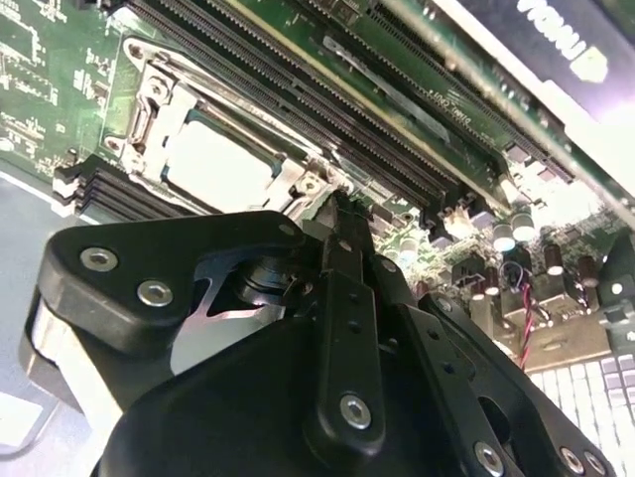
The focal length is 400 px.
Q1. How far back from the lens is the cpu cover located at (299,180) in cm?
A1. around 16.6 cm

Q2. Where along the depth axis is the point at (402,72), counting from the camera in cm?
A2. around 12.6 cm

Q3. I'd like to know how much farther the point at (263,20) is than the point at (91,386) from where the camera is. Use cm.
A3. around 2.5 cm

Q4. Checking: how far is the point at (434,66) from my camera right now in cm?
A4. around 11.7 cm

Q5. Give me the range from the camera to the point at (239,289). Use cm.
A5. around 10.8 cm

